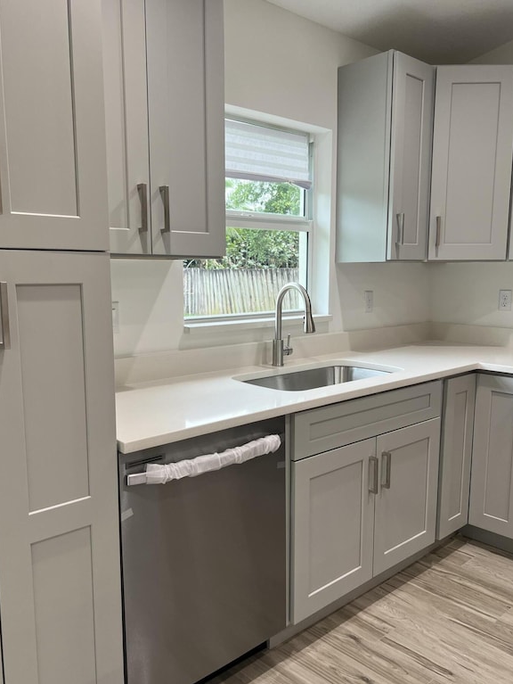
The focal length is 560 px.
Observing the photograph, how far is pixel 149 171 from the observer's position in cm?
170

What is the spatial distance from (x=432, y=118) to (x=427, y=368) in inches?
49.8

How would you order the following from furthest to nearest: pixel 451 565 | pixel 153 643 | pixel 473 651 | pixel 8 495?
pixel 451 565, pixel 473 651, pixel 153 643, pixel 8 495

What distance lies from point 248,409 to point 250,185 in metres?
1.24

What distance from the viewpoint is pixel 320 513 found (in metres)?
1.97

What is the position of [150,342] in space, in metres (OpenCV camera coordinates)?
(-0.41, 0.00, 2.16)

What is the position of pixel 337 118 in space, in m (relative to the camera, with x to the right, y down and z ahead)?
(0.39, -1.10, 2.78)

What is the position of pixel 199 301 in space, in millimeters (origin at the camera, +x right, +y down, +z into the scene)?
(-245, -170, 2403)

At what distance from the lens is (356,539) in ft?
6.97

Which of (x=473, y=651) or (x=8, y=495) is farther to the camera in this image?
(x=473, y=651)

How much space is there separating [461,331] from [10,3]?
284 centimetres

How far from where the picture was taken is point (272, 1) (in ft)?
7.88

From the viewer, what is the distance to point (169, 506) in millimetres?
1525

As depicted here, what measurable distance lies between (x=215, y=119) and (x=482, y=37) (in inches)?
73.8

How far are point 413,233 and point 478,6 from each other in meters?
1.04

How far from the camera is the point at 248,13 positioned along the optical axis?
234 cm

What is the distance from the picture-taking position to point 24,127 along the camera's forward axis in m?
1.20

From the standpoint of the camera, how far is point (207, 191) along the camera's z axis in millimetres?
1854

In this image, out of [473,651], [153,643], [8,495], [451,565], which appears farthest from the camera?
[451,565]

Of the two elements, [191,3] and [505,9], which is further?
[505,9]

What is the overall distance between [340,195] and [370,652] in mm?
2018

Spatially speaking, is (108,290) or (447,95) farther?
(447,95)

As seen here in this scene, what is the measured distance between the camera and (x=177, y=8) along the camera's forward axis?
1.73 meters
